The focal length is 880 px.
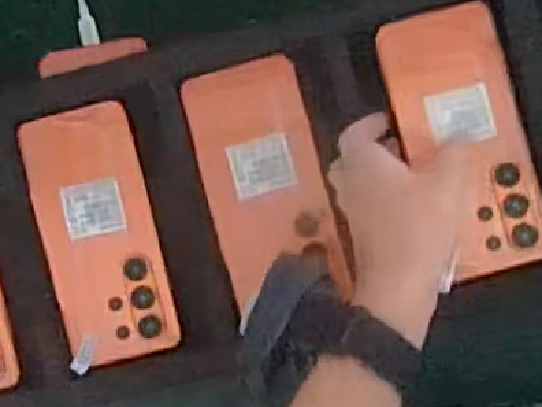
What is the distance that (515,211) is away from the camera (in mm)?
557

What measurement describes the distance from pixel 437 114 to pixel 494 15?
2.90 inches

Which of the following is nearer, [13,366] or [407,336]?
[407,336]

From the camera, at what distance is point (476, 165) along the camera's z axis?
0.558 metres

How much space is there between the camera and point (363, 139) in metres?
0.526

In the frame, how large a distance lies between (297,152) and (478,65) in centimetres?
12.9

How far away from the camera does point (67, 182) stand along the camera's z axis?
584 millimetres

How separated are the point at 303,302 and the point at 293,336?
1.8 centimetres

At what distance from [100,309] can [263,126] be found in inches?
6.40

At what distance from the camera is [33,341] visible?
0.592m

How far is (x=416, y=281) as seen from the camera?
46.9 centimetres

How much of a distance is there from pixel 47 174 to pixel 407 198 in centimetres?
24.8

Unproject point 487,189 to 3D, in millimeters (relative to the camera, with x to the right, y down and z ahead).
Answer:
(138, -9, 559)

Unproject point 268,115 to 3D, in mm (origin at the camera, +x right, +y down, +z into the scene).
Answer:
(-1, -57, 573)

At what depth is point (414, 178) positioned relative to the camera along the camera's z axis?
0.490 m

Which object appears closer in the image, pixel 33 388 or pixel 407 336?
pixel 407 336

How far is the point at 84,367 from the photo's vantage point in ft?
1.910

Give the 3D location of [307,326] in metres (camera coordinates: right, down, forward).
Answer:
(0.018, 0.062, 0.443)

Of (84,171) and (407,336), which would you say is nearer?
(407,336)

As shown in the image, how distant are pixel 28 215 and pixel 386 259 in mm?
257

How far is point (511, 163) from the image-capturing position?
55.6 cm
